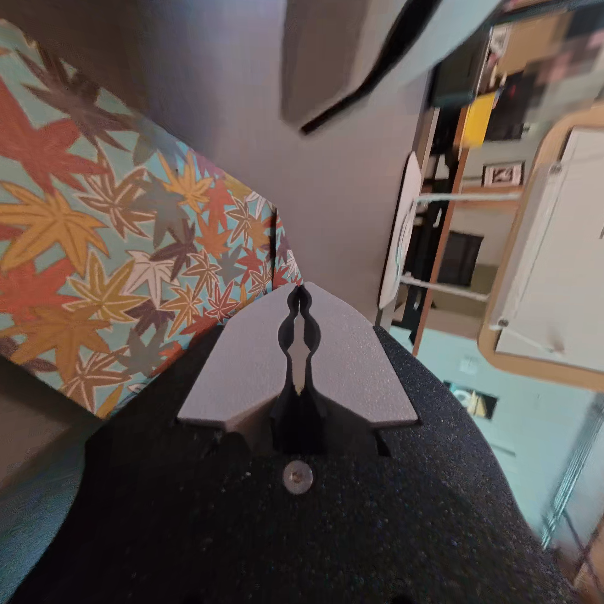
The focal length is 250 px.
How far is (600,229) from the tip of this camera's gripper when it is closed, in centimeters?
39.7

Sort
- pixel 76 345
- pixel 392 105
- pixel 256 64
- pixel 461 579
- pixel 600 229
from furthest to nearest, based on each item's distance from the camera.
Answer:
pixel 600 229
pixel 392 105
pixel 256 64
pixel 76 345
pixel 461 579

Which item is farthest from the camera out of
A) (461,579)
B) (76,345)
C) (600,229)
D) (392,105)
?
(600,229)

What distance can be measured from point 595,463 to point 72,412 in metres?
5.448

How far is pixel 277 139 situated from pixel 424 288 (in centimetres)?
169.6

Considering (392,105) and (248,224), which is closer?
(248,224)

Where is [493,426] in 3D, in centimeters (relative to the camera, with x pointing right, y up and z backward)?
(303.0, -196.9, -401.1)

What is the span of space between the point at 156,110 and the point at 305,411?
12.5 cm

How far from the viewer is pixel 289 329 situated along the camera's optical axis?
0.344 feet

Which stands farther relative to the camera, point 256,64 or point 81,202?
point 256,64

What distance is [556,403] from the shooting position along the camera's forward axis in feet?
11.577

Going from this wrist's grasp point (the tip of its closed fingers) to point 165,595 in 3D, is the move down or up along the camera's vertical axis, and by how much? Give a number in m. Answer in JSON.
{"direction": "down", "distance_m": 0.051}

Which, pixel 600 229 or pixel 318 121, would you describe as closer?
pixel 318 121

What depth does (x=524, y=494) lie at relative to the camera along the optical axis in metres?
3.862

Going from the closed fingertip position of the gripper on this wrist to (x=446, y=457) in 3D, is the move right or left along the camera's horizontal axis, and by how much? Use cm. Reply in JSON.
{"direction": "right", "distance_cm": 3.4}

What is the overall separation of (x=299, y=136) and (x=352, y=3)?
79mm

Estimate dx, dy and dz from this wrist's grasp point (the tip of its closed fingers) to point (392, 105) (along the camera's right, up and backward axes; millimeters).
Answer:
(87, 176, -94)

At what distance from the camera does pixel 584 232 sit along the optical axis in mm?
306

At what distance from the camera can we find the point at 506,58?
1302mm

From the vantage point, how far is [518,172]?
2.262m

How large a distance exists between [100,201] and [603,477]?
5.500 meters

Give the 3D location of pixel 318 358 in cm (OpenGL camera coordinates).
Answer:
(0.5, -1.8, -8.2)

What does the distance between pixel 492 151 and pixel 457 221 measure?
0.752 m

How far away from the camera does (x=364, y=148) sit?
0.658 ft

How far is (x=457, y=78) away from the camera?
1.154 feet

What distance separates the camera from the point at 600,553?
3.169 m

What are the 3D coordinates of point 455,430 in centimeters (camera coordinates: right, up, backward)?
(3.8, -3.2, -6.3)
